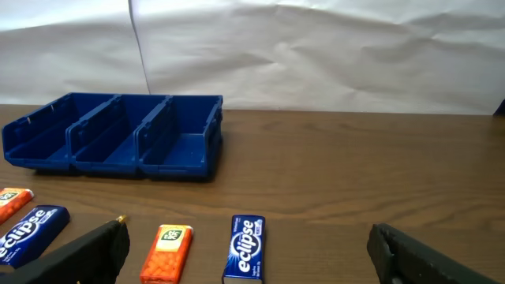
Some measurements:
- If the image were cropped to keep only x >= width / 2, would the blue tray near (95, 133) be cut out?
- yes
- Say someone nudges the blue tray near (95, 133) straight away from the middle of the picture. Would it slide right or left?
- left
